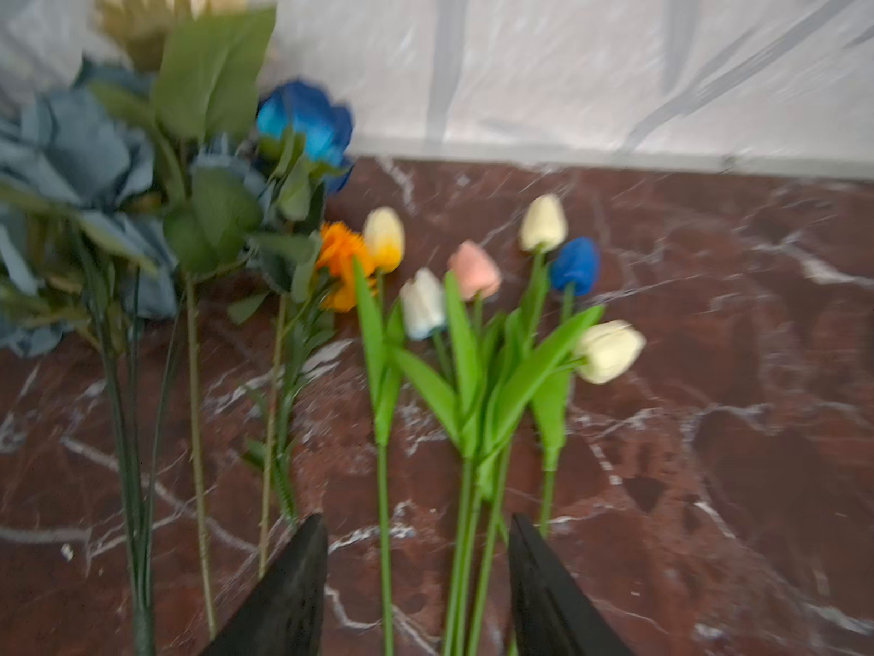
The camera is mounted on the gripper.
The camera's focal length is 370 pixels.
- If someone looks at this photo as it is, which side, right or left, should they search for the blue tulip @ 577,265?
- Right
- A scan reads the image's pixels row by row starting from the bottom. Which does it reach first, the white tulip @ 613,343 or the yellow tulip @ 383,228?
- The white tulip
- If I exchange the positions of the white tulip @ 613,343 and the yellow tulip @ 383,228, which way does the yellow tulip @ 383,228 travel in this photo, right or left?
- Right
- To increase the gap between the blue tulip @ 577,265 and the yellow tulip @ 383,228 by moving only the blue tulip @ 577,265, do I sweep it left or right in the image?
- Right
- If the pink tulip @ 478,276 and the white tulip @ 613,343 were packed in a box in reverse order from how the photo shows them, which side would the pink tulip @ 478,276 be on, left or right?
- Right
